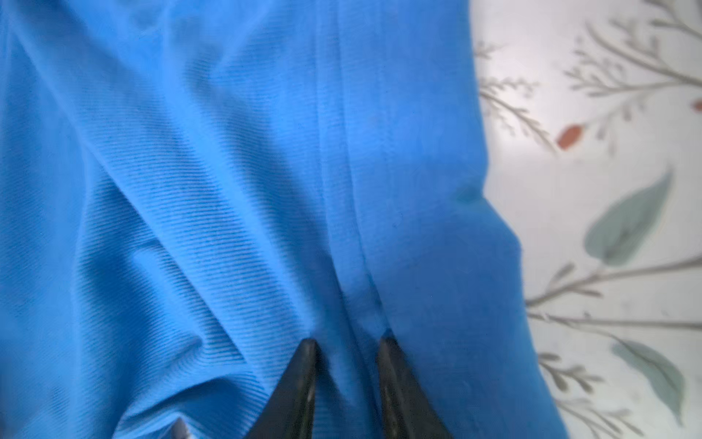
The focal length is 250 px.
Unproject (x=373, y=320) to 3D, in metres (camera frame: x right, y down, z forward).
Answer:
(0.009, 0.037, 0.090)

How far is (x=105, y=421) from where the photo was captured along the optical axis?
0.105 metres

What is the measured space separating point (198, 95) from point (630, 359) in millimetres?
172

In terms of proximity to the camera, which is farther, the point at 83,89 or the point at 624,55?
the point at 83,89

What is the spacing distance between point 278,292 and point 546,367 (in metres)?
0.097

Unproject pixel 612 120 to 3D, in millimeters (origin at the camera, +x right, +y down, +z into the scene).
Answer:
(84, -28, 77)

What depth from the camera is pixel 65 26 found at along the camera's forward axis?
0.113 metres

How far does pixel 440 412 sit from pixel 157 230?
0.120 metres

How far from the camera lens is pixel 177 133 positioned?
3.89 inches

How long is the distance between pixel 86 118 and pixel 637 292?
0.686 feet

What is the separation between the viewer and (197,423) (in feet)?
0.321

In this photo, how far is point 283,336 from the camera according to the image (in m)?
0.090

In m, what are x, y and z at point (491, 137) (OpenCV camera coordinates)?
(0.050, -0.025, 0.086)

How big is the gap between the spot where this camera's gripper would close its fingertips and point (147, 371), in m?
0.090

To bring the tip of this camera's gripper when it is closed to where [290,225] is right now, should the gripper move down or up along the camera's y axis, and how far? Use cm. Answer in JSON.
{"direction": "up", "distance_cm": 4.6}

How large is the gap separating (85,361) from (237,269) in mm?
79

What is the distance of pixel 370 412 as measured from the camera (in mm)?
88

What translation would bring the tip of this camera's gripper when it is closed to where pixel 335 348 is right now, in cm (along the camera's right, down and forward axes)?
(-0.4, -0.5, -0.6)

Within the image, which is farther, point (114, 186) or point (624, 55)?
point (114, 186)

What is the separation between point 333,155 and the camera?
9.1cm

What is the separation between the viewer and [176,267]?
102 millimetres

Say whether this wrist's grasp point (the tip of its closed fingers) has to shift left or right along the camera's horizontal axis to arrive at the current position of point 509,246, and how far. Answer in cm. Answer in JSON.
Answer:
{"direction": "right", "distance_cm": 5.6}

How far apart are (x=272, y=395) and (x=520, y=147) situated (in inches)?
4.16

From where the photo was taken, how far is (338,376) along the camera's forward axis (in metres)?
0.087
